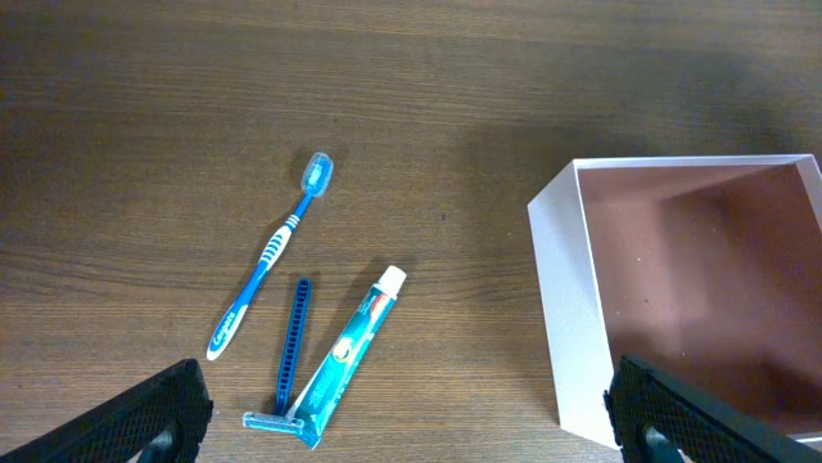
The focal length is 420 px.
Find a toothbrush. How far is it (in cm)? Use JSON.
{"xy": [321, 165], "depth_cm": 35.3}
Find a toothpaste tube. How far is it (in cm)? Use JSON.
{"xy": [312, 409], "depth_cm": 30.5}
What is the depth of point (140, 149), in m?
0.37
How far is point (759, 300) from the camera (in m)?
0.37
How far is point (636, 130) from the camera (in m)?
0.42
